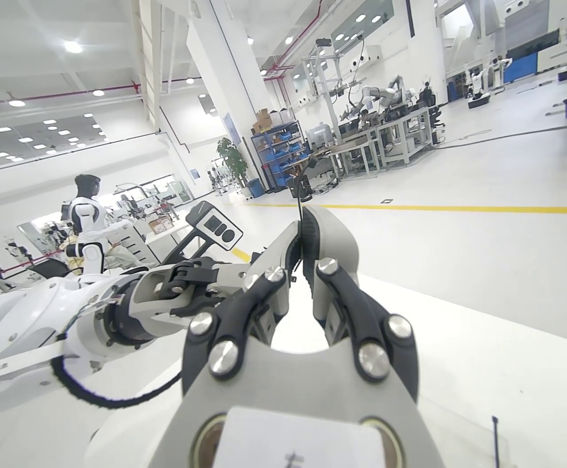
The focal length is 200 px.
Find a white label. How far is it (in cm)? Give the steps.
Location: (257, 438)
Edges: (221, 437), (380, 437)
Size in the image = 380 - 221 = 159 px
Actual size ≈ 3.6 cm
Depth = focal length × actual size / size in the image = 200 × 3.6 / 159 = 4.5 cm
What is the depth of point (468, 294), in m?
1.075
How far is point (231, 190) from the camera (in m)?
6.025
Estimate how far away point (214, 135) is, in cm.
634.3
